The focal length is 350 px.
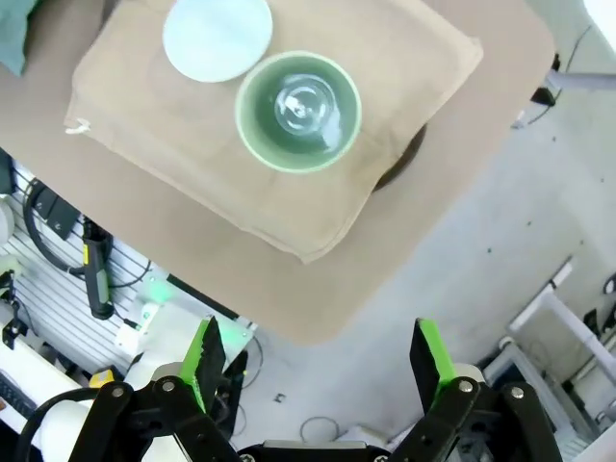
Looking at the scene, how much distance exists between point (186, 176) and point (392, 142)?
9.89 inches

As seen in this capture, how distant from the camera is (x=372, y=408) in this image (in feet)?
5.779

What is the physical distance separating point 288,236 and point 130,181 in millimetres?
222

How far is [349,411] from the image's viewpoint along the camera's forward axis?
1771 millimetres

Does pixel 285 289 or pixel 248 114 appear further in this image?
pixel 285 289

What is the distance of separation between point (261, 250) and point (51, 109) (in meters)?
0.367

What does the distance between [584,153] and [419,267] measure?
96.0 centimetres

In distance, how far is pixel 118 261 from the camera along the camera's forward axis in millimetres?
618

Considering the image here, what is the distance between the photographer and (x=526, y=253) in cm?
139.0

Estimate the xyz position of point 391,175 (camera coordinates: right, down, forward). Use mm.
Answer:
(94, -75, 404)

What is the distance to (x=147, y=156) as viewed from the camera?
40.0 cm

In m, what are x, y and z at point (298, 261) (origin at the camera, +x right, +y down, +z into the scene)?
(-0.017, 0.030, 0.454)

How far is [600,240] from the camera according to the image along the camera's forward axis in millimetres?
1365

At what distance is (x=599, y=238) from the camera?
136.1cm

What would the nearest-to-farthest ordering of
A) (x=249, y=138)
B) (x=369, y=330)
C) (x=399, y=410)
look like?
(x=249, y=138)
(x=369, y=330)
(x=399, y=410)

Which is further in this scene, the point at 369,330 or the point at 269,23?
the point at 369,330

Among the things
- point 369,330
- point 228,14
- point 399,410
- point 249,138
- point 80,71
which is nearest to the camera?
point 249,138

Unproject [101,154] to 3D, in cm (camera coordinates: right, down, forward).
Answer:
(-27.9, -11.1, 39.6)

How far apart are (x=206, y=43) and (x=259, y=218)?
0.714 feet

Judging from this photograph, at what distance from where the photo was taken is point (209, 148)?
394mm

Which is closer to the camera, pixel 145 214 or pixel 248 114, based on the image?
pixel 248 114

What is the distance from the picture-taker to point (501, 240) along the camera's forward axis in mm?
1366

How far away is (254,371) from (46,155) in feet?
4.873
